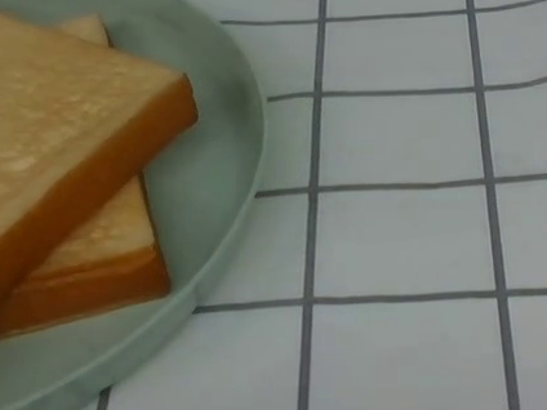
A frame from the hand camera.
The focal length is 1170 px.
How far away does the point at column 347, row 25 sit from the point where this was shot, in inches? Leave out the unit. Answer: 14.7
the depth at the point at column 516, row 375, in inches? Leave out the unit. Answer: 10.5
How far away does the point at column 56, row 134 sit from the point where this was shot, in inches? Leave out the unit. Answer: 11.7
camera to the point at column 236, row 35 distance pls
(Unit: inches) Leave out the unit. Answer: 14.9
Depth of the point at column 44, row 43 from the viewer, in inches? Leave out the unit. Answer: 12.9
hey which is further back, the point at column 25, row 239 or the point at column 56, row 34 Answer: point at column 56, row 34
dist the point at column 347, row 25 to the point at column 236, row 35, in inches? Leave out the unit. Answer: 1.4
